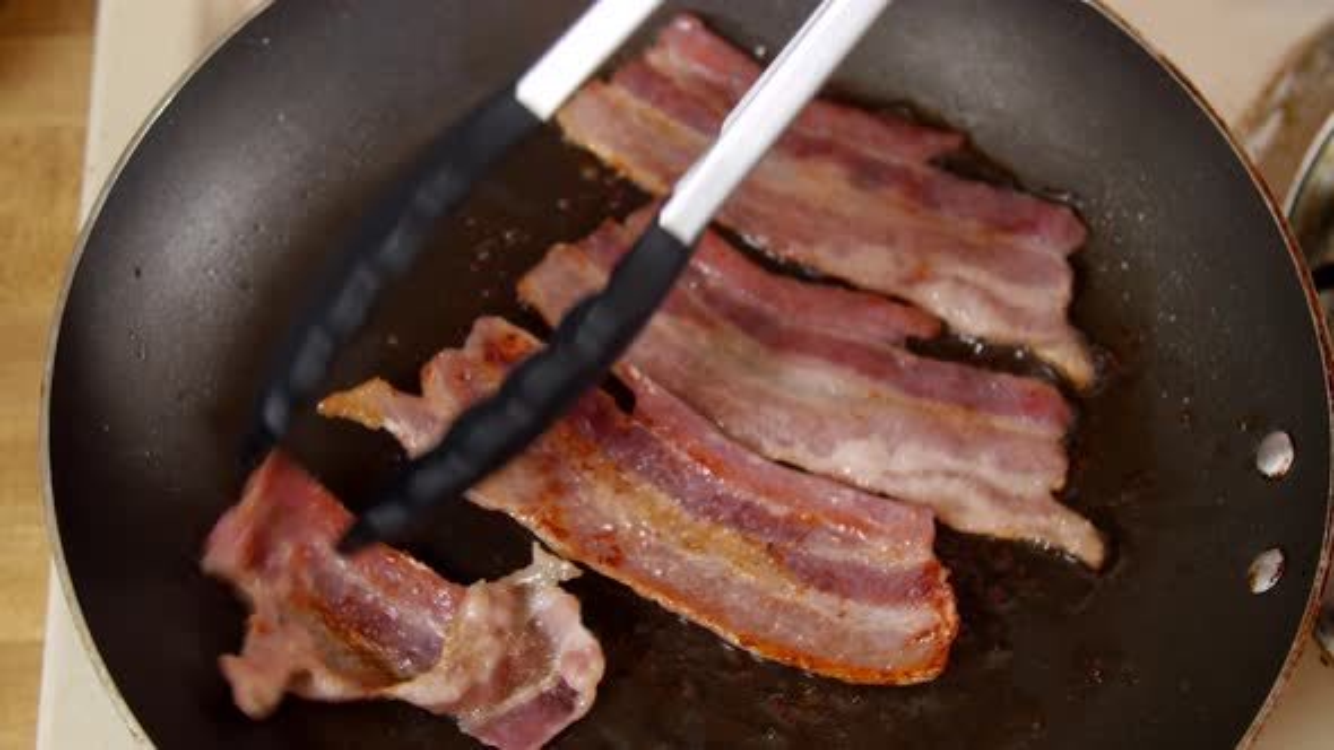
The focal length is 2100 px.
How far is the black silicone tong tip located at [383, 260] from where the picture was taken? Use centimeters.
=> 44.3 cm
Can you measure the black silicone tong tip located at [383, 260] to the pink meat of bacon located at [697, 522]? Use centimeters.
=> 12.0 cm
The pink meat of bacon located at [697, 522] — depth? Use centimeters.
=> 52.1 cm
What's the depth to the spot at [44, 134]? Use centimeters.
=> 59.7 cm
From the spot at [1280, 443], how far is the spot at [44, 134]? Use centimeters.
=> 34.9 cm
Estimate how far from the lens the spot at [1165, 541] is. Use centimeters.
=> 52.3 cm
How far away from the viewer does the spot at [1280, 443] sit? Use centimeters.
=> 52.1 cm
what depth is the spot at [896, 120] at
Use centimeters.
=> 57.8 cm
